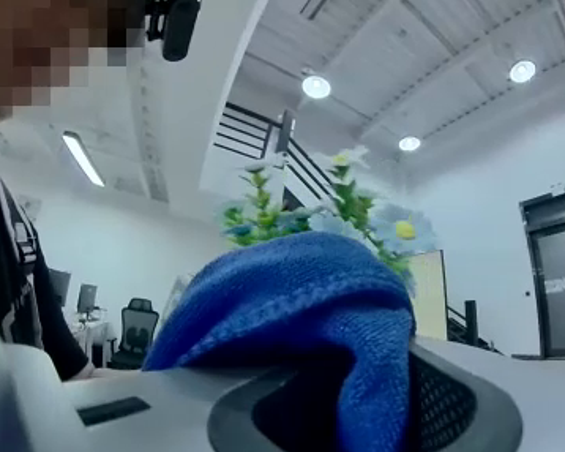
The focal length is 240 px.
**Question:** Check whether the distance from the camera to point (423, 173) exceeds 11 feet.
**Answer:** Yes.

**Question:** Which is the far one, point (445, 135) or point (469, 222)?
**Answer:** Point (445, 135).

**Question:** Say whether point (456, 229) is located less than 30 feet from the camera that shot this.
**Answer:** Yes.

